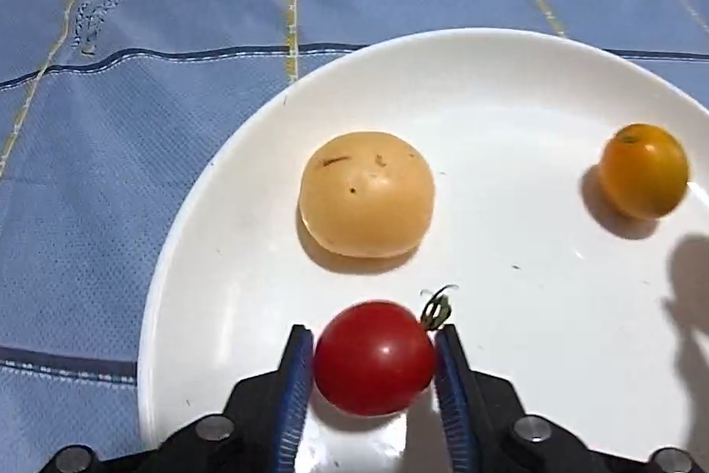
At what distance from the camera does the plate at [533, 78] appear?
18.7 centimetres
Grasp planning: width of the red tomato at [376, 357]?
2.9 centimetres
Can the hand, opened 8 centimetres, get around the pale fruit at [366, 194]?
yes
Tell me which of the yellow tomato at [645, 171] and the red tomato at [376, 357] sits nearer to the lens.
the red tomato
What's the depth of the pale fruit at [366, 194] in this frame?
13.7 centimetres
